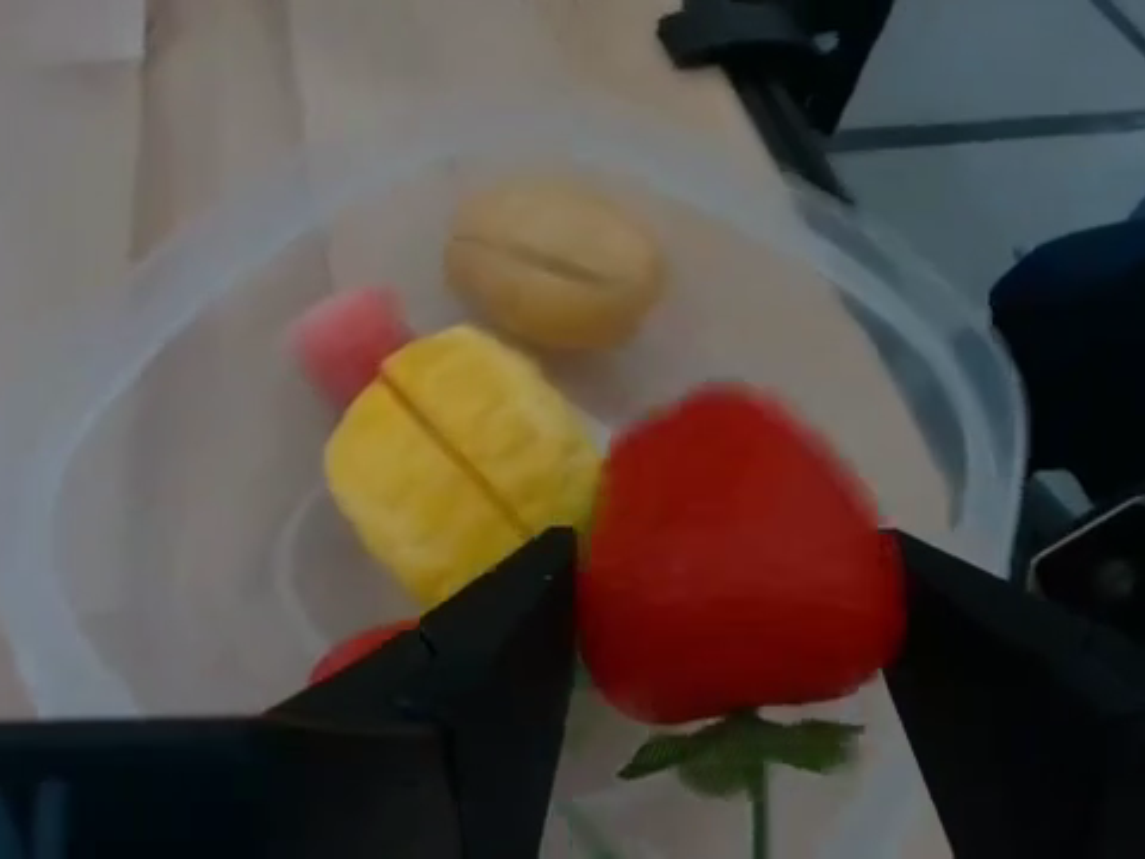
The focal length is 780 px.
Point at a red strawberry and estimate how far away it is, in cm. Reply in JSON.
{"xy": [740, 583], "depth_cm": 7.9}
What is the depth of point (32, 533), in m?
0.170
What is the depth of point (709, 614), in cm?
7.9
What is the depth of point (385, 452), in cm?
14.0
